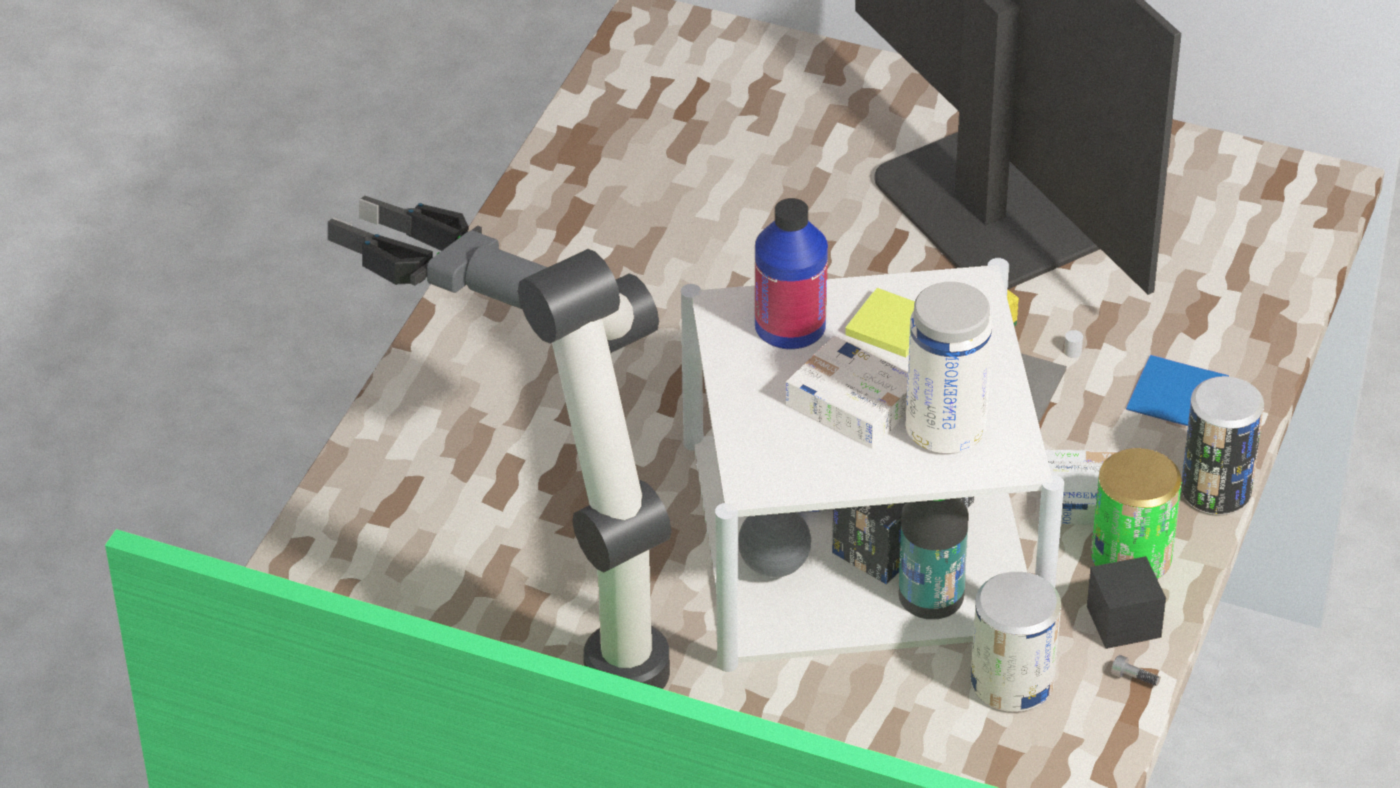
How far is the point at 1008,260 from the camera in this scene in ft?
11.858

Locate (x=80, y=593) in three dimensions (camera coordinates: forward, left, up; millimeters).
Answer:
(4266, 726, -234)

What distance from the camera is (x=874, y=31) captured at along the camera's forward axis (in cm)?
385.5

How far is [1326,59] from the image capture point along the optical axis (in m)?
3.656

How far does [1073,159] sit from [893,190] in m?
0.254

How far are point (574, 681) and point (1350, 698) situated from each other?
57.14 inches

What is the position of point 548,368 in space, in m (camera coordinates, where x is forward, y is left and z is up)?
(3.525, 0.147, 0.025)

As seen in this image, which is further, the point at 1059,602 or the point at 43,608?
the point at 43,608

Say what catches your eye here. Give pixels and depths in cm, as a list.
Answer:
- can (1136, 509): 324.0 cm
- jar (948, 367): 308.0 cm

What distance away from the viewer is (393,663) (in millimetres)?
3024

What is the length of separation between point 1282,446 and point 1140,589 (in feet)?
2.774

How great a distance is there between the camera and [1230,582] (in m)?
4.211

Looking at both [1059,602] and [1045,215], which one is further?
[1045,215]

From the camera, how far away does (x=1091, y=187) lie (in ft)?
11.439

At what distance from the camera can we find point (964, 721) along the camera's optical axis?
10.497 feet

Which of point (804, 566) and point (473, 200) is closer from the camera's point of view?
point (804, 566)

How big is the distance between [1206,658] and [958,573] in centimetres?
100.4

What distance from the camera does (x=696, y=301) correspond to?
129.96 inches
